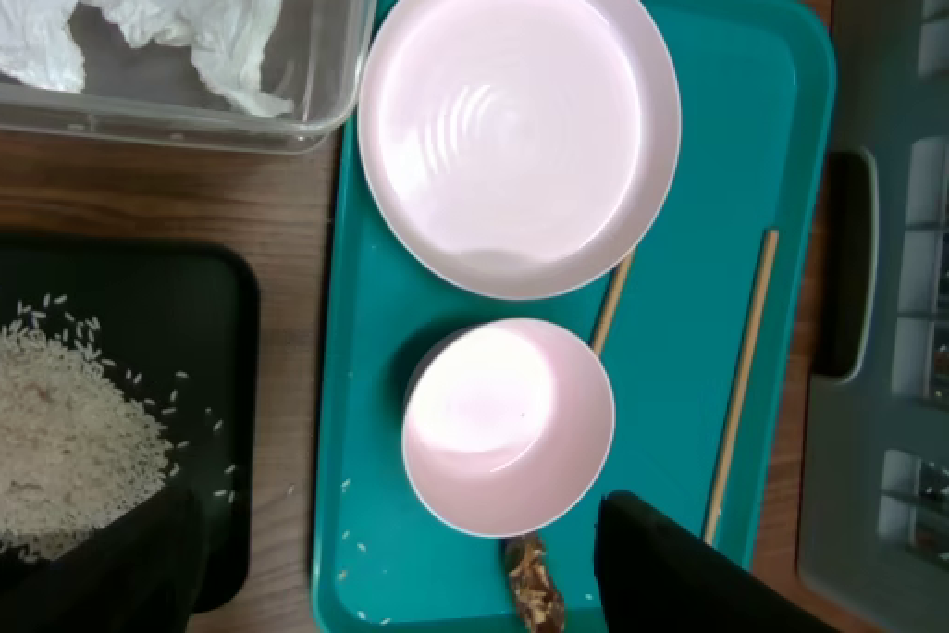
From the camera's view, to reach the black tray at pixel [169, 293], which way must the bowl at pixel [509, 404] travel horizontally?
Left.

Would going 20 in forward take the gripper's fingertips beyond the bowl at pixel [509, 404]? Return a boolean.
True

